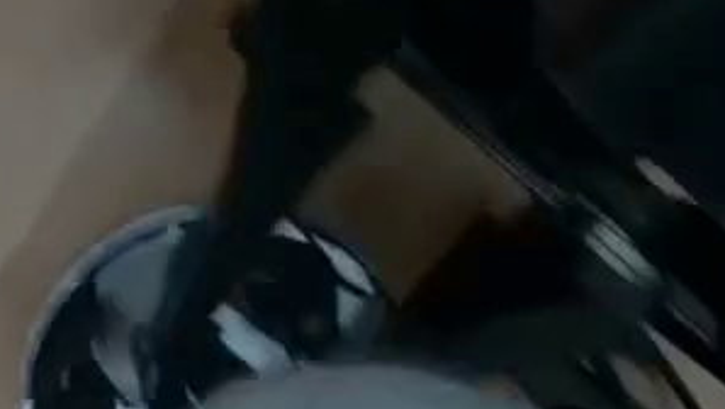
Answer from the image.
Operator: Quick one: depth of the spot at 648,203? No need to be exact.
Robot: 16 centimetres.
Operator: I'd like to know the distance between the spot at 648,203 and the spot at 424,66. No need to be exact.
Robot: 5 centimetres.
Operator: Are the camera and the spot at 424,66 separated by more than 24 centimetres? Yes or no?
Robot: No.
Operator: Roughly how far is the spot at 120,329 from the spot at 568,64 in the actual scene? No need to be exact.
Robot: 13 centimetres.
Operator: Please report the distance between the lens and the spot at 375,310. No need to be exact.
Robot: 19 centimetres.
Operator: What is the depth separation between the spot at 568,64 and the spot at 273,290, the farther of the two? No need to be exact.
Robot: 8 centimetres.
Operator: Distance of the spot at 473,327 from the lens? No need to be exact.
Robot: 18 centimetres.
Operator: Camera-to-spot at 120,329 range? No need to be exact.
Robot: 19 centimetres.
